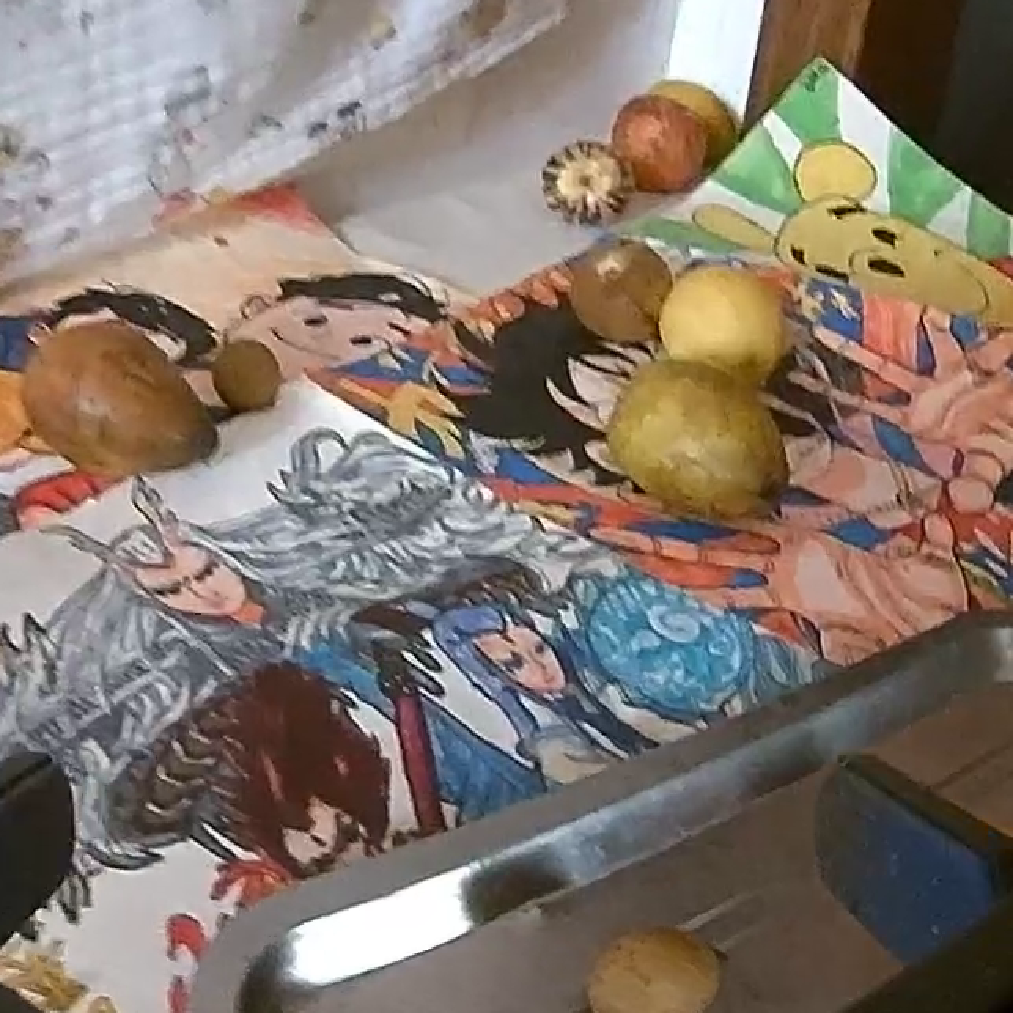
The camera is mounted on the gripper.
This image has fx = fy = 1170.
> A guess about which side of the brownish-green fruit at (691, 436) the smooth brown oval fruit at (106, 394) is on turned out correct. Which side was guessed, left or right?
Left
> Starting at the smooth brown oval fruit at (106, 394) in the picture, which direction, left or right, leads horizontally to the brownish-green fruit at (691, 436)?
Right
